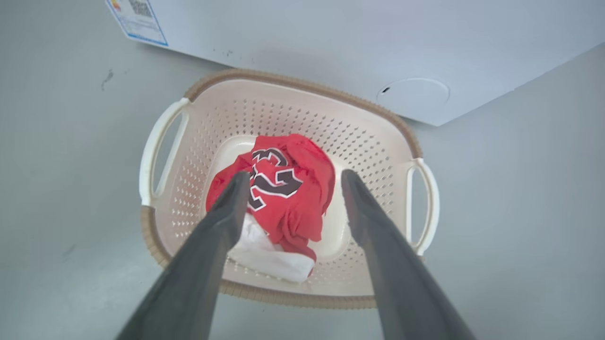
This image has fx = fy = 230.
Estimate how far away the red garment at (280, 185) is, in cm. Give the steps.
True span: about 14.7 cm
Edges: (234, 162), (325, 209)
Span in the image = sqrt((325 - 234)^2 + (209 - 162)^2) = 102 px
Distance from the camera = focal length * true span / span in the image = 230 * 14.7 / 102 = 33.1 cm
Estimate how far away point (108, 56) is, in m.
0.410
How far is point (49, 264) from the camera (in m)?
0.310
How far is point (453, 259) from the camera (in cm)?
43.7
